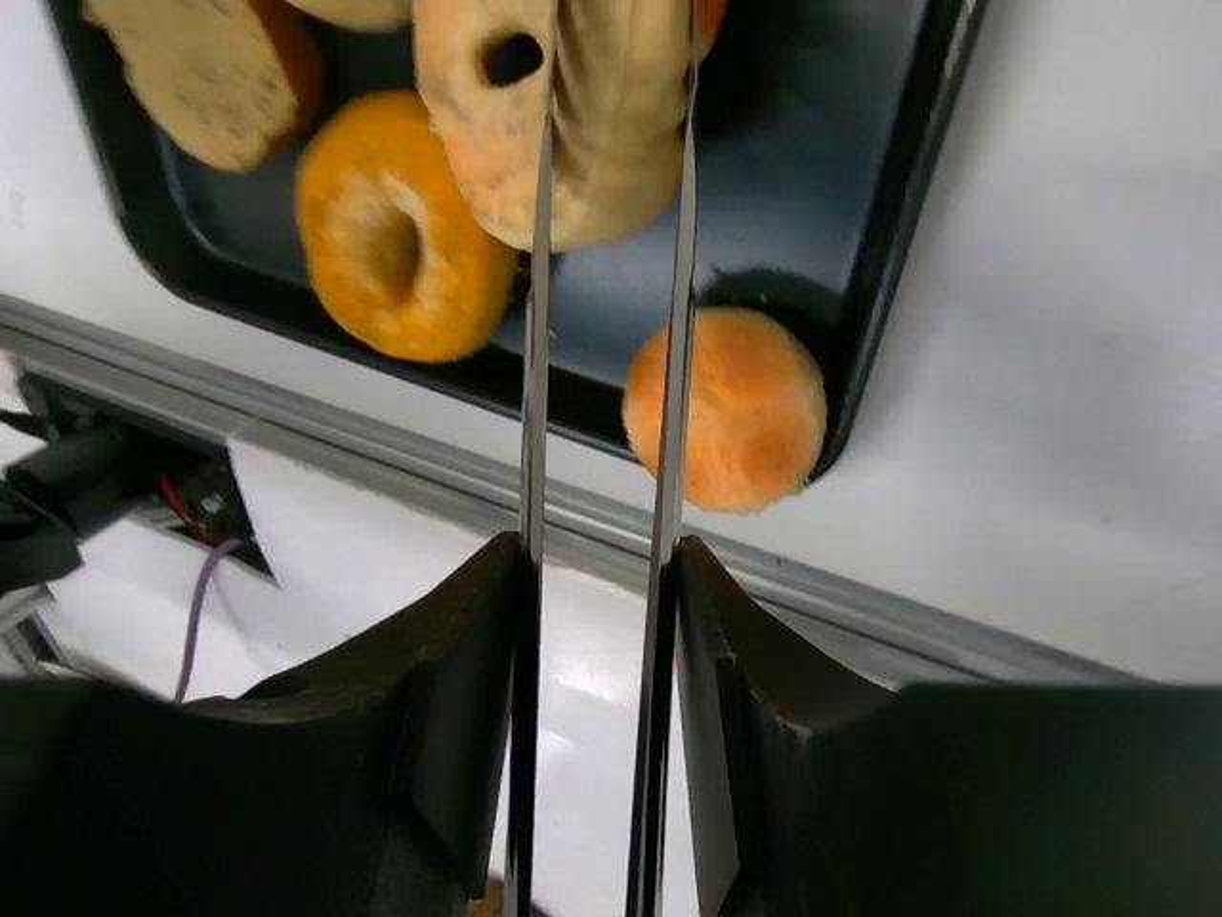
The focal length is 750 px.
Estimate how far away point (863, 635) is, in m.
0.311
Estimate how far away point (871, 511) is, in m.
0.276
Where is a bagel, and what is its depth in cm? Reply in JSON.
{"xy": [409, 276], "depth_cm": 28.1}
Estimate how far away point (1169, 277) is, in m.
0.197
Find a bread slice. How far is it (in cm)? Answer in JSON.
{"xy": [226, 71], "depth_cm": 26.7}
